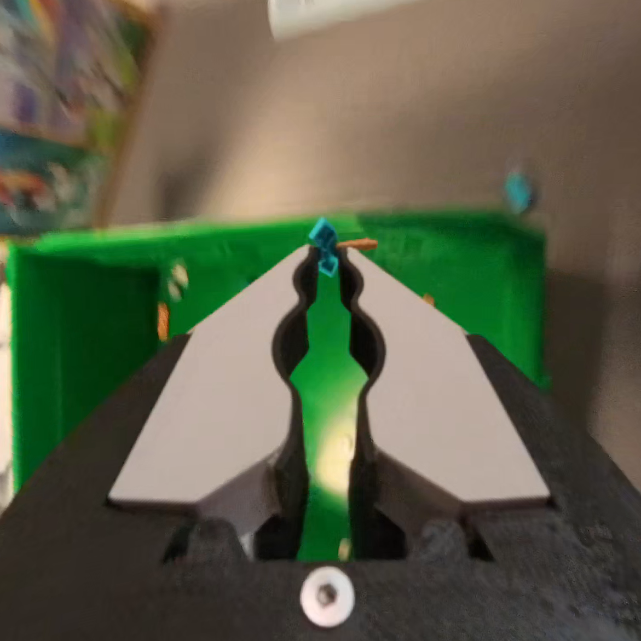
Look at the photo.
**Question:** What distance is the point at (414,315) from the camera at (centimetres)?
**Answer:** 10.2cm

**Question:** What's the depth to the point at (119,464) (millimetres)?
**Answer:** 71mm

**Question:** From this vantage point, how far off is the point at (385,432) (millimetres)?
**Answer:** 75mm

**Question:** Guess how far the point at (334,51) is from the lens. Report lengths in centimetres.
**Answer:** 26.6cm

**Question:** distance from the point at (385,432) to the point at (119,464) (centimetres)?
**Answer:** 4.3cm

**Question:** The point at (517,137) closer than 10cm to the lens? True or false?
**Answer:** false

